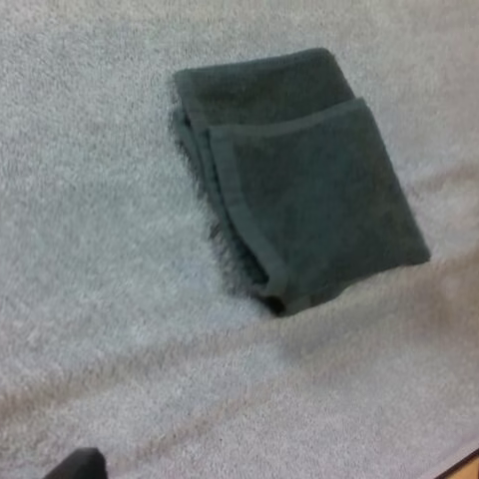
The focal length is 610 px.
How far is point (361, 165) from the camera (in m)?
0.42
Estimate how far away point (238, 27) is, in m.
0.40
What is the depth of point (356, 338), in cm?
39.8
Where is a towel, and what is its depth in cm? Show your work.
Position in the image: (288, 154)
Endpoints: (249, 62), (343, 288)
Apparent size = √((343 - 249)² + (288 - 62)²) = 245 px
Physical size ≈ 15.8 cm
Distance = focal length · physical size / apparent size = 610 · 15.8 / 245 = 39.3 cm
